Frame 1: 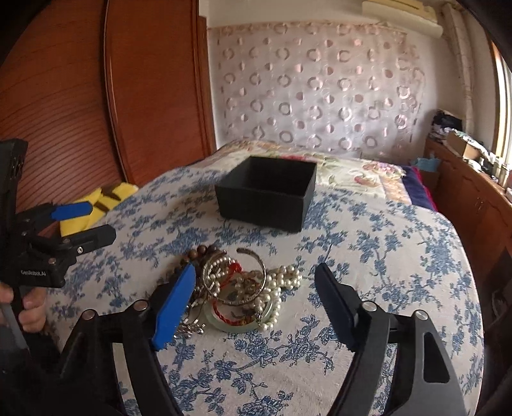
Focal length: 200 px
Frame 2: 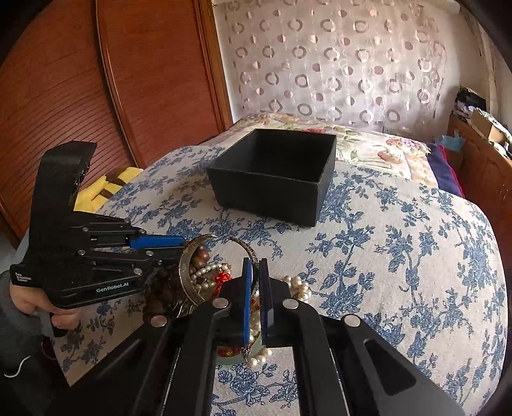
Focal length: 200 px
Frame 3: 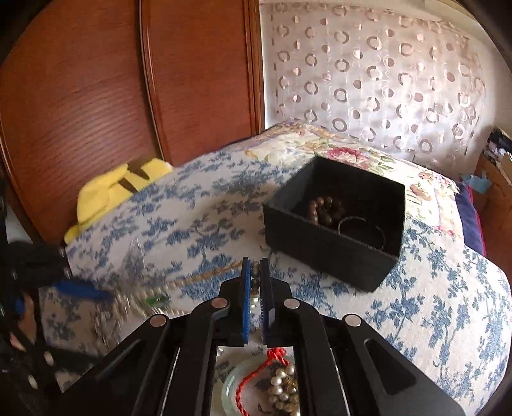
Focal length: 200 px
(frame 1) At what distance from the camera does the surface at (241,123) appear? 2160 mm
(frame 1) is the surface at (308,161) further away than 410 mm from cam No
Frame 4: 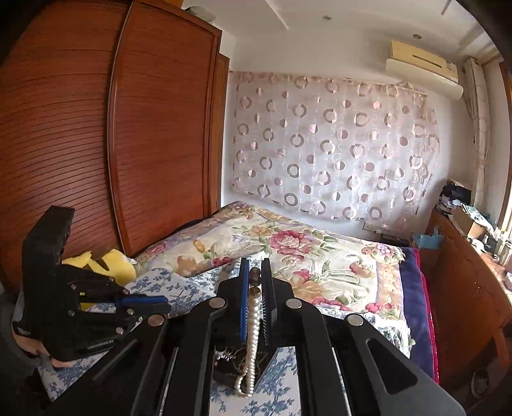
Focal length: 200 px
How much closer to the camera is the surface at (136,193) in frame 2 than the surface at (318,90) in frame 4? 1291 mm
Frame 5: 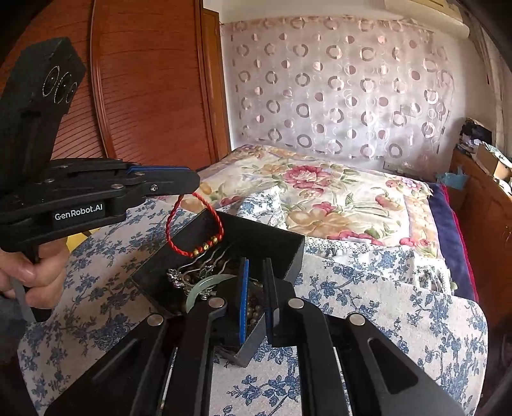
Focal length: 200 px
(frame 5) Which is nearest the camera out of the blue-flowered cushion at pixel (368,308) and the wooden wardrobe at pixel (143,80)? The blue-flowered cushion
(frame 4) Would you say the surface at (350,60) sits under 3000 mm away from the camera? Yes
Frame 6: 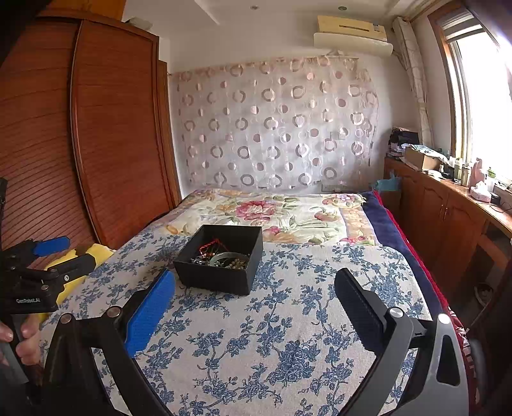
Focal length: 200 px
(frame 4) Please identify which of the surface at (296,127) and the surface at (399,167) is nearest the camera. The surface at (399,167)
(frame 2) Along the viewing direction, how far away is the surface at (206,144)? 1033 mm
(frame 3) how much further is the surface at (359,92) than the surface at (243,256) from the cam 1205 mm
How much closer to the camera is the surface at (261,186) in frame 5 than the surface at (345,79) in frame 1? 462 mm
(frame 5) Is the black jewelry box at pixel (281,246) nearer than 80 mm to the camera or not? No
